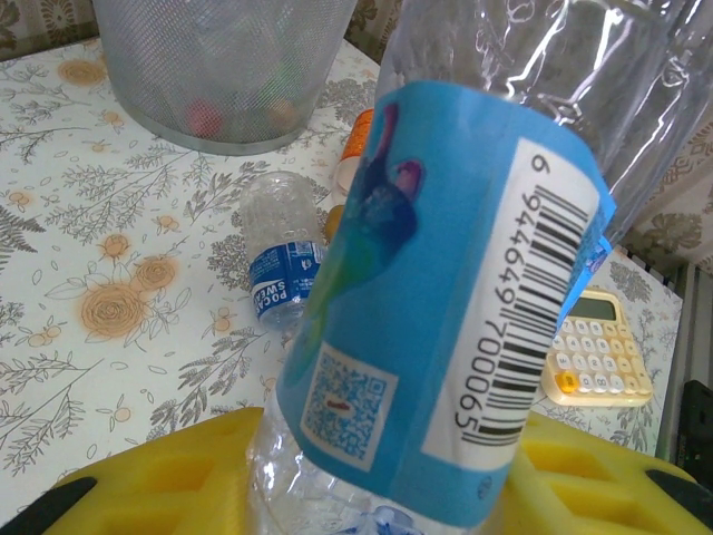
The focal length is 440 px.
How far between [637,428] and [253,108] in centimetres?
47.3

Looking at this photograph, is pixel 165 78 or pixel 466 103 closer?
pixel 466 103

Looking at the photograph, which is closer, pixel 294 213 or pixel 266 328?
pixel 266 328

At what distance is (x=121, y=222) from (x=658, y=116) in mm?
374

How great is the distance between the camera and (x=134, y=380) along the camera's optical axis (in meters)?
0.294

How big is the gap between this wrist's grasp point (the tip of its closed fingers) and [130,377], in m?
0.260

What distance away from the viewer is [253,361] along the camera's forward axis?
12.95 inches

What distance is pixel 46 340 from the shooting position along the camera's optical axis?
290mm

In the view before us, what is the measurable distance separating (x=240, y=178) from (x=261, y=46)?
0.127 m

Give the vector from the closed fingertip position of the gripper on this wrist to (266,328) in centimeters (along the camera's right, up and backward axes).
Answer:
(-7.2, -1.1, -23.4)

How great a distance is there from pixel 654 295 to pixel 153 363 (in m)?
0.566

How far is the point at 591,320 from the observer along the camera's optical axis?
0.442 m

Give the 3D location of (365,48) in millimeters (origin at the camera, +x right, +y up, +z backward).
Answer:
(9, 351, -690)

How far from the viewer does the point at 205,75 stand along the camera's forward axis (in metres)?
0.351

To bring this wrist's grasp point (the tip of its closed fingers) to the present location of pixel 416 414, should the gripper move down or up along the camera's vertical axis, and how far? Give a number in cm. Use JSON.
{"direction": "up", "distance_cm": 1.8}

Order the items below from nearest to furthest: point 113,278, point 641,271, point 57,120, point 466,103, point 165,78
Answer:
1. point 466,103
2. point 113,278
3. point 165,78
4. point 57,120
5. point 641,271

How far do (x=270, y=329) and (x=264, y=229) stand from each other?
8.0cm

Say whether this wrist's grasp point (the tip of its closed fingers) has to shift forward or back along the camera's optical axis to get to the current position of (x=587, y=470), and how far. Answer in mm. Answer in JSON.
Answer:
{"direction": "back", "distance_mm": 24}

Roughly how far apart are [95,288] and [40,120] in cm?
18.1

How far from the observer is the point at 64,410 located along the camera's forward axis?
272 mm

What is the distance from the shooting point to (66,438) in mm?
265

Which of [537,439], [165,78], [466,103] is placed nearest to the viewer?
[466,103]

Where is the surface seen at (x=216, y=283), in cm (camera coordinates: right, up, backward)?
(-11.7, -1.3, -35.4)

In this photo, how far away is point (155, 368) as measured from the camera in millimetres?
303

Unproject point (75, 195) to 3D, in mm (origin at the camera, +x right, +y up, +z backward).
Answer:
(-235, 60, -354)

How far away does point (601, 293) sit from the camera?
1.527 feet

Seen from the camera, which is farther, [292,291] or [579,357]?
[579,357]
